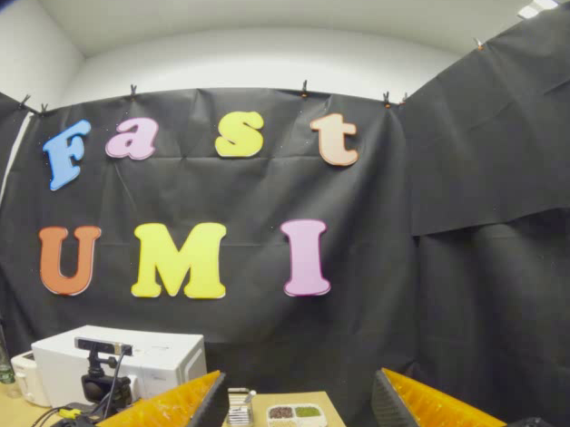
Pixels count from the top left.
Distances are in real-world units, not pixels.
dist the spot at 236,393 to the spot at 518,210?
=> 97.0 cm.
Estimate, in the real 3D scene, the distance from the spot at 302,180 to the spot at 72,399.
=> 108.6 cm.
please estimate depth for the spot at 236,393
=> 67.9 cm.
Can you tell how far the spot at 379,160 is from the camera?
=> 111.1 cm.
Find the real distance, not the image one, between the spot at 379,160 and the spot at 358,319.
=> 70.4 cm.
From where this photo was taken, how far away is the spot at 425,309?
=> 87.1 cm.
